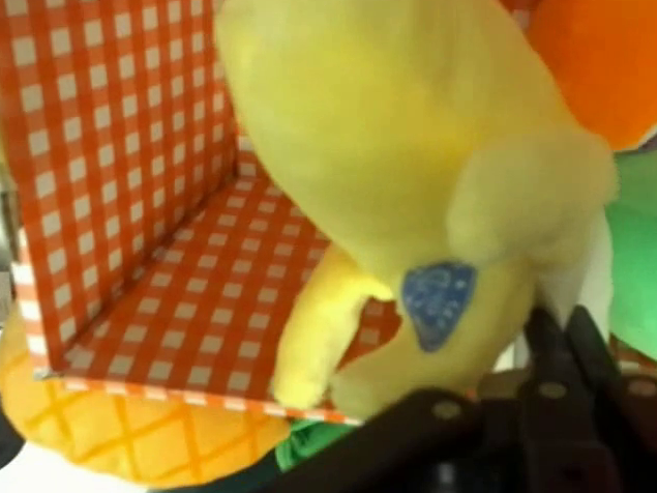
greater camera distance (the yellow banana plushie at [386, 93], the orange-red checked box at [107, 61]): The orange-red checked box.
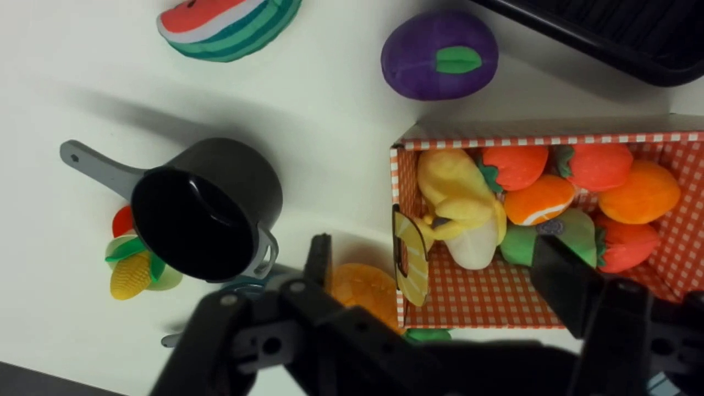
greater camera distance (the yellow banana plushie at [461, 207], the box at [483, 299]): The box.
